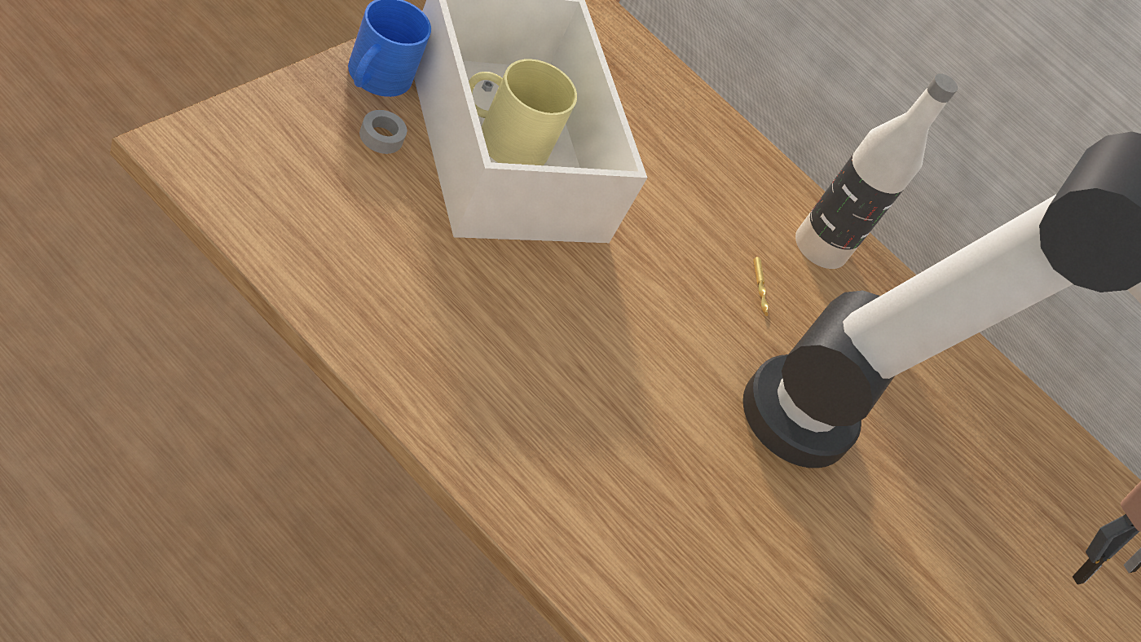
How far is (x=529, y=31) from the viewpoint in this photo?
5.902 feet

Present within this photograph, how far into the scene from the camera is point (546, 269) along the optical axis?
1652mm

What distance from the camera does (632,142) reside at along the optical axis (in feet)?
5.422

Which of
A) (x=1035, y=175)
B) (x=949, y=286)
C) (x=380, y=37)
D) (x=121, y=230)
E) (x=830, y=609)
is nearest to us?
(x=949, y=286)

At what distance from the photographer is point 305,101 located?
1675mm

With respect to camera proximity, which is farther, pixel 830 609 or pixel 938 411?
pixel 938 411

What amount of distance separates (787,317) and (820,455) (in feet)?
0.733

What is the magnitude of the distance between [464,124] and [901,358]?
0.549m

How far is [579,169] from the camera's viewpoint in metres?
1.593

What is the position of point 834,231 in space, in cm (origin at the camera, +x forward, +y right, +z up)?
(177.9, 33.1, 11.2)

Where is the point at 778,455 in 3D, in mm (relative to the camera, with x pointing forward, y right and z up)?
(1599, 235, -152)

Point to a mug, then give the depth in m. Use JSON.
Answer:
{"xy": [522, 123], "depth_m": 1.670}

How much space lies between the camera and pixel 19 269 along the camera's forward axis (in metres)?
2.287

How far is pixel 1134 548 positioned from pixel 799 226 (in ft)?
1.866

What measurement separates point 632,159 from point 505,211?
161mm

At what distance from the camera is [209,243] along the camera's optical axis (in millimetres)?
1507

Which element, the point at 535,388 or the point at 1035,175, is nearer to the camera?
the point at 535,388

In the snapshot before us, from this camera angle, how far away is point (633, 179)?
162.2 cm
